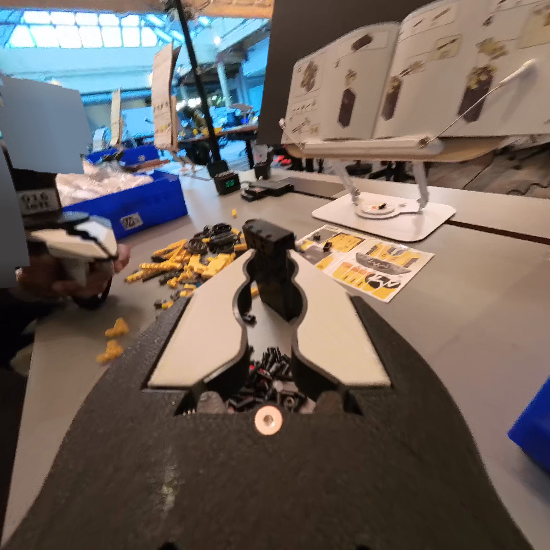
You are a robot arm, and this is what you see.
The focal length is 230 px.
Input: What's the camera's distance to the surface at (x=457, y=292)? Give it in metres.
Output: About 0.260 metres
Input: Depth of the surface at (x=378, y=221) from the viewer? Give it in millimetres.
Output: About 422 millimetres
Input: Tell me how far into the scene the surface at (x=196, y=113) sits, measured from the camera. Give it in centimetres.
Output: About 486.1 centimetres
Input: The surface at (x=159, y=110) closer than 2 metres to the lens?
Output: Yes
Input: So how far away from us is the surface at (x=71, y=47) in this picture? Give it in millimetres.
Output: About 4676 millimetres
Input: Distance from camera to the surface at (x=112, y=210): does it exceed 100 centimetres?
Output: No
